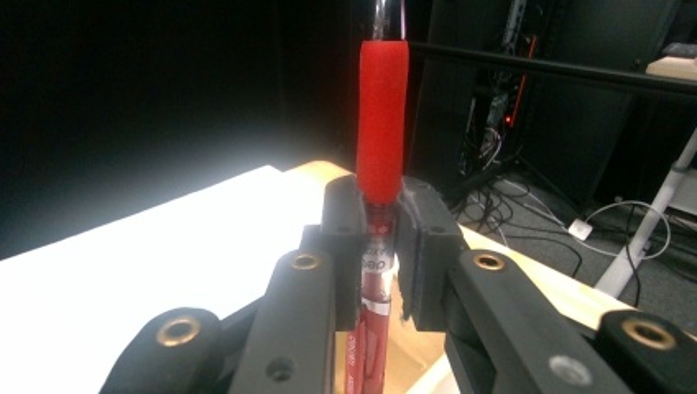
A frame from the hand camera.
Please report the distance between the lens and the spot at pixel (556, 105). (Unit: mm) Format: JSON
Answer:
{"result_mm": 1555}
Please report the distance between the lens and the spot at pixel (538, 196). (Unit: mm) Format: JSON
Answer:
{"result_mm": 1768}
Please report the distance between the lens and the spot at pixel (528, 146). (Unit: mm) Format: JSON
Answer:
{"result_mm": 1793}
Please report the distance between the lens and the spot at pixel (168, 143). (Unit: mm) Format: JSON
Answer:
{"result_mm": 967}
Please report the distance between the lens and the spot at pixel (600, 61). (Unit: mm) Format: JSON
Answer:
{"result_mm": 1312}
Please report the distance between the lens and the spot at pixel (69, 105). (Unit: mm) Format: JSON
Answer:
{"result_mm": 779}
